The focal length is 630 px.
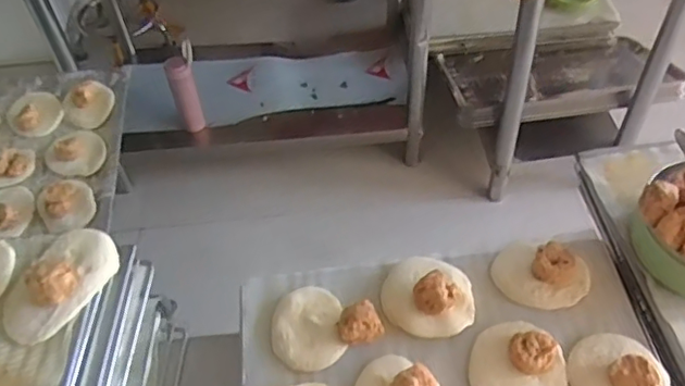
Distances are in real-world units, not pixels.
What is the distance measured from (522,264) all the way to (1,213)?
2.440 ft

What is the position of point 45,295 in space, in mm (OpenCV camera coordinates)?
(-261, 90, 563)

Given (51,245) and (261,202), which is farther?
(261,202)

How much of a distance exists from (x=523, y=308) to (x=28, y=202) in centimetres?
73.3

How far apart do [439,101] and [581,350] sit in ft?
3.910

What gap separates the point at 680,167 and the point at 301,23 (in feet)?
6.189

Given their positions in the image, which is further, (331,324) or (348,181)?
(348,181)

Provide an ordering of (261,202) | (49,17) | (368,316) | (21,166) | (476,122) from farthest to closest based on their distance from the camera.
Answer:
(261,202) > (476,122) > (49,17) > (21,166) > (368,316)

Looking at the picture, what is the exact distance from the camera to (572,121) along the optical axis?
1690 mm

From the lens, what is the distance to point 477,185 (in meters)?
1.791

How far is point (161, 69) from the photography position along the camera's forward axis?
172.5 centimetres

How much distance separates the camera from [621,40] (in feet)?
6.291

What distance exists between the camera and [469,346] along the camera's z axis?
2.040 feet

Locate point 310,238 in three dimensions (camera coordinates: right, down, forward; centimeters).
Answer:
(-9.1, 13.1, 181.3)

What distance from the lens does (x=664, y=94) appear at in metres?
1.571

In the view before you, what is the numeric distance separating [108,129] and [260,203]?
2.402ft

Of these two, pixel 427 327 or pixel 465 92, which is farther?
pixel 465 92

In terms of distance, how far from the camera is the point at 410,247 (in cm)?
182.2

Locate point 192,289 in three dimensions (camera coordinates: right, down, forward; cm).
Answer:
(-39.8, 25.8, 169.4)

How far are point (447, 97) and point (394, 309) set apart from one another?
1173 millimetres

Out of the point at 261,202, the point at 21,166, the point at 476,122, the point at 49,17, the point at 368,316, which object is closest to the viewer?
the point at 368,316

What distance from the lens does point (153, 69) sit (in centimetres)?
171.7

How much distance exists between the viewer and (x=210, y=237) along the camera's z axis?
1.739 m
